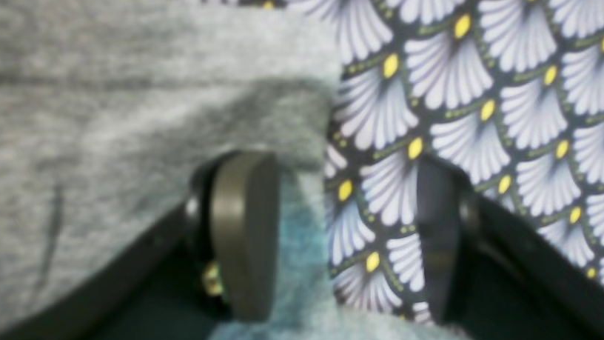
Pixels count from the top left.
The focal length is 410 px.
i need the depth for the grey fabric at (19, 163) About 10.9 centimetres from the camera.
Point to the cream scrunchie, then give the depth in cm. No cream scrunchie in view, so I can't say.
